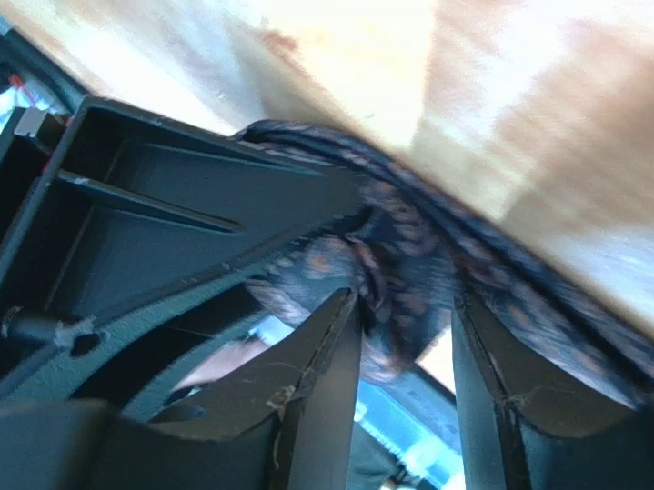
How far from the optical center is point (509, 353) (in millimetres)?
96

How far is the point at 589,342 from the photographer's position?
0.134 m

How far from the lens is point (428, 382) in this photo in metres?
0.342

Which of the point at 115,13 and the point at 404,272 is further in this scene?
the point at 115,13

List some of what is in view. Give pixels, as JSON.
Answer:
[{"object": "tie", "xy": [417, 236]}]

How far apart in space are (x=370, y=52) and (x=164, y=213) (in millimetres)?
73

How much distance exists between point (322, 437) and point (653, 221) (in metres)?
0.066

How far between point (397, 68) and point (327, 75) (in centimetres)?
3.0

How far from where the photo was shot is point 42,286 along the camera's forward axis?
0.163m

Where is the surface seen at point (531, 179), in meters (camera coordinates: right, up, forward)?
(0.041, 0.013, 0.114)

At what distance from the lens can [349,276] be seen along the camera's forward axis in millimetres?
153

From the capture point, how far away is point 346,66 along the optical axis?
0.134 meters

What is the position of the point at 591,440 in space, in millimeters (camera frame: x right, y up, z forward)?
(19, -14, 39)

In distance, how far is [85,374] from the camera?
162 mm

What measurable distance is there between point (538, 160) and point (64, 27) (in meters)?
0.287

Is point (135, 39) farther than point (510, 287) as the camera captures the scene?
Yes

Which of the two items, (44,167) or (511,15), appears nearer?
(511,15)

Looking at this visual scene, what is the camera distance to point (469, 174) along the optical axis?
0.426 feet
